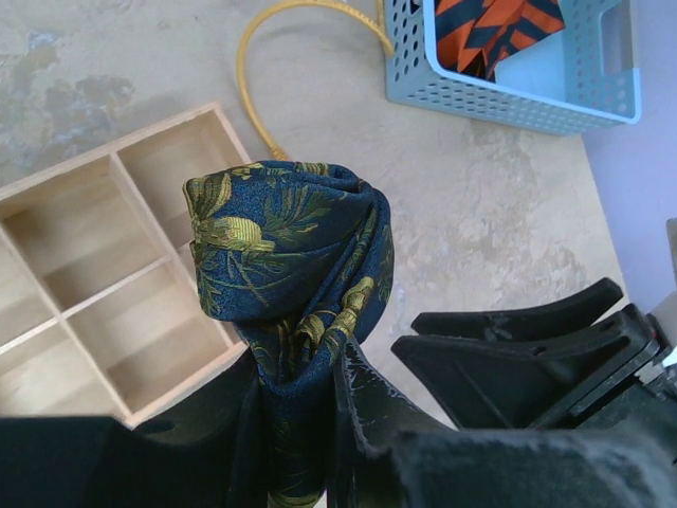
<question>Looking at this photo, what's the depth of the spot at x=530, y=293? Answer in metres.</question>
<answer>Its depth is about 0.522 metres.</answer>
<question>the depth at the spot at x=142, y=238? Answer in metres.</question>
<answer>Approximately 0.335 metres.</answer>
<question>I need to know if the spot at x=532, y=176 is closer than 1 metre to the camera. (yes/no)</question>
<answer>Yes.</answer>
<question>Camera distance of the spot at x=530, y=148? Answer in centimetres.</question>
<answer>About 53.8 centimetres from the camera.</answer>
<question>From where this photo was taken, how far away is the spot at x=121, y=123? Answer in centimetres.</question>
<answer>Looks like 33.3 centimetres.</answer>
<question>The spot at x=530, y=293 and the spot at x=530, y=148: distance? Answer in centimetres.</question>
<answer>It's about 17.0 centimetres.</answer>
